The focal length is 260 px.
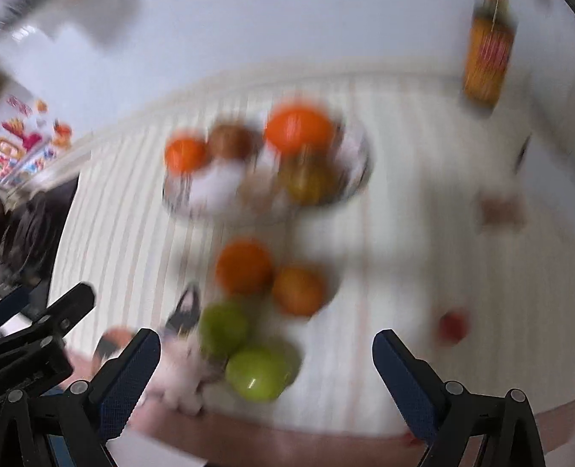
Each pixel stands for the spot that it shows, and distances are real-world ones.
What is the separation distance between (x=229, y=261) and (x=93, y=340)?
1.014 feet

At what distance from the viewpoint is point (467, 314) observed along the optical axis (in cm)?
21.5

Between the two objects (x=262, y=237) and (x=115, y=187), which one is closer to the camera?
(x=262, y=237)

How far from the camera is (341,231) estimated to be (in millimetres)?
282

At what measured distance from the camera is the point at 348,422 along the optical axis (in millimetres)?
209

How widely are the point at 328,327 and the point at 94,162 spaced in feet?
2.026

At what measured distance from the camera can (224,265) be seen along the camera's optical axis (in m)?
0.250

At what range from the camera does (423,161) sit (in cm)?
28.5

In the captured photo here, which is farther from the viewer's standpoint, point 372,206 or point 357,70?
point 357,70

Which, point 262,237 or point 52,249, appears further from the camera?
point 52,249

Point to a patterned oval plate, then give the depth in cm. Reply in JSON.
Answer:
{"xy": [203, 197], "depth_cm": 33.8}

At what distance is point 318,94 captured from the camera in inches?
14.30

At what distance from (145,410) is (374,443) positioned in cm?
29.5

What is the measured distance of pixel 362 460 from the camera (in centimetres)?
18.7

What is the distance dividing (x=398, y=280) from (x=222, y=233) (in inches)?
8.30

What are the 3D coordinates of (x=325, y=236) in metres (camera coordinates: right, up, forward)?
(0.041, -0.003, 0.285)

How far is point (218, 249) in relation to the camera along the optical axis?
31.4 cm

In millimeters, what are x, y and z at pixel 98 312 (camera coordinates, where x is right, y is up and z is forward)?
(-310, -126, 339)

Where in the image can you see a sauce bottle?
(489, 65)
